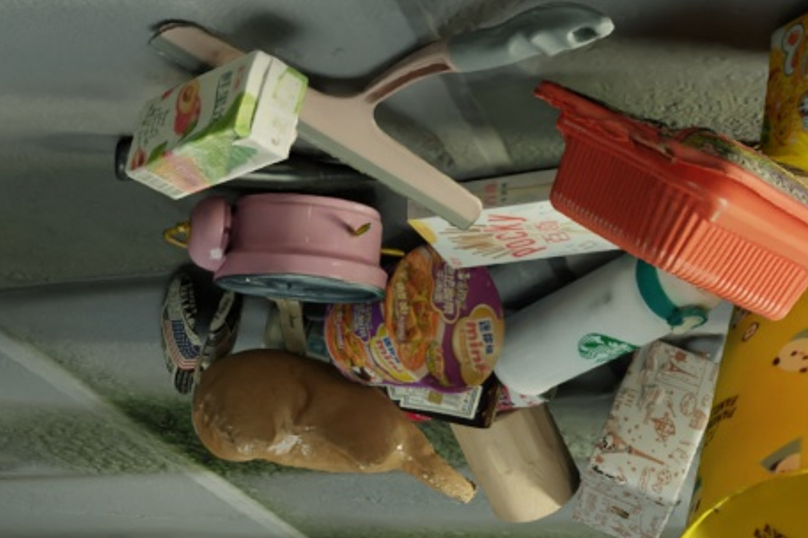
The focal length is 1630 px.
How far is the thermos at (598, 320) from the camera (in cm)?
118.7
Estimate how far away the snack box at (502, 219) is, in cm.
109.2
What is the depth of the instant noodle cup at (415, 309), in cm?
119.5
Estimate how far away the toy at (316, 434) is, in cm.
123.9
